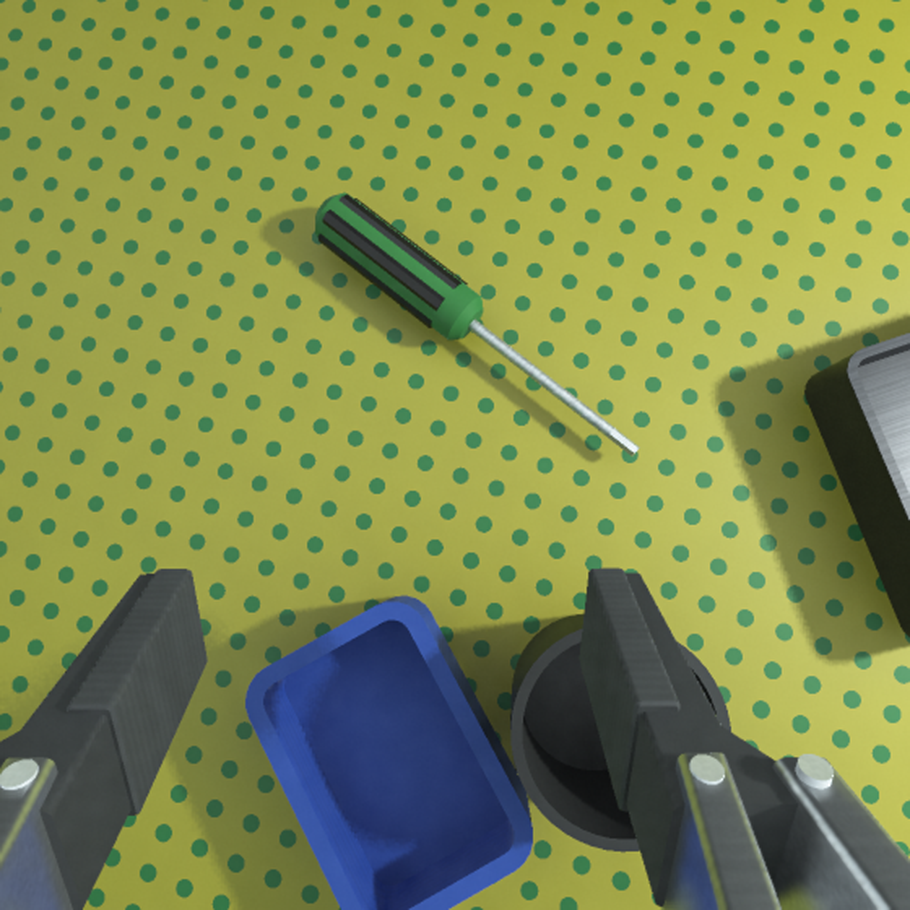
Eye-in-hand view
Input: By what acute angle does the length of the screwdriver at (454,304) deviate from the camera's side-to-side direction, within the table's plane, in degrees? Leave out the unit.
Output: 39
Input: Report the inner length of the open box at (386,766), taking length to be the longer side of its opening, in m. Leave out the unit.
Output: 0.071
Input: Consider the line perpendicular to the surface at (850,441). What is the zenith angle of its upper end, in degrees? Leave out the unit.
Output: 90
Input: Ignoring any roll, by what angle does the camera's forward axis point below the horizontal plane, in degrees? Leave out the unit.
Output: 82
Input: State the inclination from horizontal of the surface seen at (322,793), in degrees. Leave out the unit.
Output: 90
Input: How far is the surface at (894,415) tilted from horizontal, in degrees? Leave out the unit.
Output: 0
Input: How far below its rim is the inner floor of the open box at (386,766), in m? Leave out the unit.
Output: 0.021
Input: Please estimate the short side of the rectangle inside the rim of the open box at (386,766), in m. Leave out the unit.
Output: 0.047
